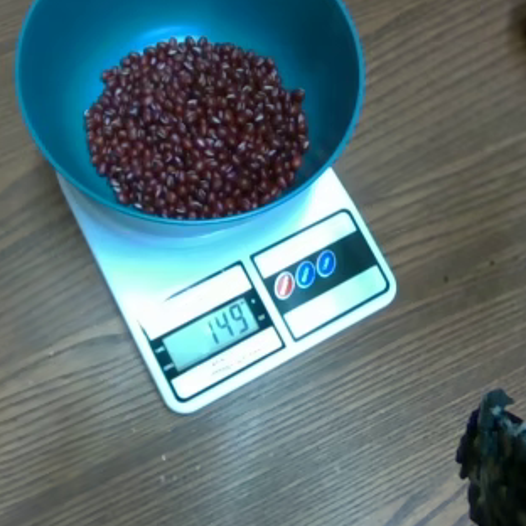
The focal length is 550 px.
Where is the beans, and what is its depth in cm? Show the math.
Pixel: (198, 123)
Edge pixels: (85, 128), (307, 128)
Size in the image = 307 - 85 = 222 px
Real size: about 12.8 cm
Depth = focal length * real size / size in the image = 550 * 12.8 / 222 = 31.7 cm
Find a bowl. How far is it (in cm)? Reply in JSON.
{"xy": [179, 4], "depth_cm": 32.8}
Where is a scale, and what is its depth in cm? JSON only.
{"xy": [123, 260], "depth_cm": 31.8}
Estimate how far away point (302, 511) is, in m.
0.304
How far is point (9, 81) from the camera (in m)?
0.377
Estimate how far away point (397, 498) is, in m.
0.309
